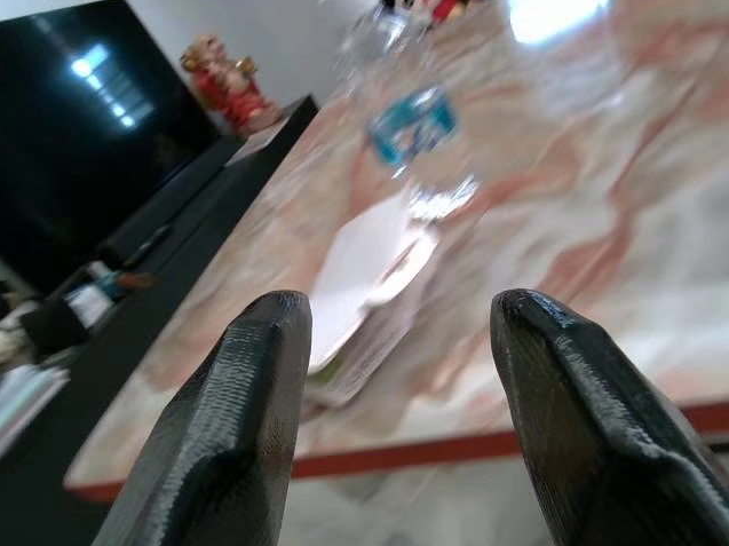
- What's the depth to the point at 477,81? Roughly is fine.
- 48 cm.
- the depth at the point at 261,359? Roughly is fine.
- 7 cm.
- how far away is the point at 656,158 from the camera in this shot
Roughly is fine.
- 24 cm.
- Which of the point at 314,433 and the bottle at 411,131 is at the greater distance from the camera?
- The bottle at 411,131.
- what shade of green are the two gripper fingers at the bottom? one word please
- black
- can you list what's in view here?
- a marbled table with a clear bottle and a white packet on it, a dark screen, a figurine in red and some clutter on a black stand, and two gripper fingers.
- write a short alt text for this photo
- gripper facing a tilted marble-patterned tabletop
